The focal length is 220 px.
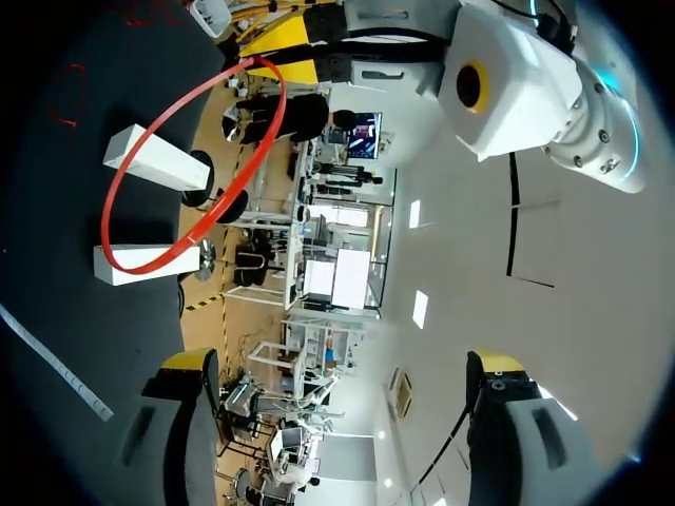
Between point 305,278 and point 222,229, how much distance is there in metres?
0.996

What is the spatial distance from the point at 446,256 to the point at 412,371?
2.079 metres

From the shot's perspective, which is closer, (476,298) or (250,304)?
(476,298)

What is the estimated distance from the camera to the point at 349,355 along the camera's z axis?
4.630 meters

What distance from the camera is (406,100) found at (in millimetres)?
2682

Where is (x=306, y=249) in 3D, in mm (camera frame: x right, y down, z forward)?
(-518, -125, 3101)

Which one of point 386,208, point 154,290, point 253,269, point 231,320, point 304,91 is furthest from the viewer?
point 386,208

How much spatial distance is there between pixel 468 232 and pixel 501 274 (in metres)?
0.845

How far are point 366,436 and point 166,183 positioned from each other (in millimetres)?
6328

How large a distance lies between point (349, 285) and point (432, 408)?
2.102 metres

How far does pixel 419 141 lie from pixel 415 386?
4.719 meters

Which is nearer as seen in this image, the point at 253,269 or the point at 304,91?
the point at 253,269

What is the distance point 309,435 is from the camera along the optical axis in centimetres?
394.0

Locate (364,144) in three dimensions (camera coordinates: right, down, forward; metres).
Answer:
(0.238, -1.274, 2.267)

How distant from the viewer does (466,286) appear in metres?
2.281

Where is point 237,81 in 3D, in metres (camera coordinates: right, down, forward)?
(-0.949, -1.589, 1.355)

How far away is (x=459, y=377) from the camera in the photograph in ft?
6.490

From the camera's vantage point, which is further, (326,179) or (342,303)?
(326,179)

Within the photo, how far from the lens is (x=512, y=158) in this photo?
1.437m

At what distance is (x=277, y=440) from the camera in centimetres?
162.1

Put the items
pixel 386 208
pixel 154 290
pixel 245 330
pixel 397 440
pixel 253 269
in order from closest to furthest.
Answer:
pixel 154 290
pixel 253 269
pixel 245 330
pixel 397 440
pixel 386 208

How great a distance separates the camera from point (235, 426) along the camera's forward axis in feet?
5.875

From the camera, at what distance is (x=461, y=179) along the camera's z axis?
2584mm
